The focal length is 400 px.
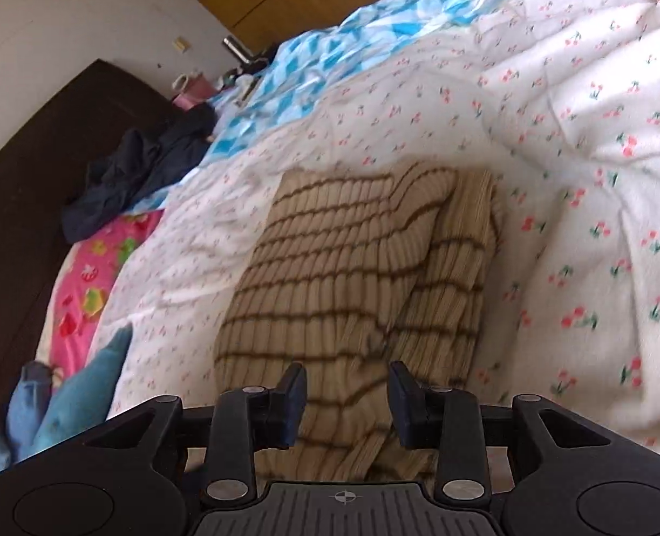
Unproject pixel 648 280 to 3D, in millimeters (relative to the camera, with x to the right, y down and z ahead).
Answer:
(151, 5, 148)

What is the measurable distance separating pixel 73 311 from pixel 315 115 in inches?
26.26

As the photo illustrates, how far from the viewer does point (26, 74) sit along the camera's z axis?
1.13m

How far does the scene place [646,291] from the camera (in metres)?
0.14

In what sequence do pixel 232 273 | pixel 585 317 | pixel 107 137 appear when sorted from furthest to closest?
1. pixel 107 137
2. pixel 232 273
3. pixel 585 317

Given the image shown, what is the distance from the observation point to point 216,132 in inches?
44.72

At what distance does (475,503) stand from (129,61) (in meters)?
2.08

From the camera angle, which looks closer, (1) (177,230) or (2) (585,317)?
(2) (585,317)

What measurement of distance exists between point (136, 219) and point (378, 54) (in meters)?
0.71

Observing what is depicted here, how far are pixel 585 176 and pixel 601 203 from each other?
1.9 cm

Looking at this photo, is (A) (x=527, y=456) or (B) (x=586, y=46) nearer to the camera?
(A) (x=527, y=456)

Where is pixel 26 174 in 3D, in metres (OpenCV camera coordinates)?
(-1.012, -0.313, 1.033)

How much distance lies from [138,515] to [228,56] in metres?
2.49

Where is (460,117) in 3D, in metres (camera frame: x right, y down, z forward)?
(0.122, -0.143, 0.347)

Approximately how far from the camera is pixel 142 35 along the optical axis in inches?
65.23

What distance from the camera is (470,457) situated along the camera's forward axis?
64 millimetres

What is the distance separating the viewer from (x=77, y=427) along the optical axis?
0.46m

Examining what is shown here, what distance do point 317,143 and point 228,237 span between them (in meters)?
0.18

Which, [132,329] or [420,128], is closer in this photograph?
[420,128]

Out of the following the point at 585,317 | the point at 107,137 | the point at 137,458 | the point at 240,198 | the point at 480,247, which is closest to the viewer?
the point at 137,458

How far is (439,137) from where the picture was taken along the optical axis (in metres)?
0.35

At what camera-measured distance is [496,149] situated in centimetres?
29.6

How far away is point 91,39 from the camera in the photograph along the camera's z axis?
4.599ft
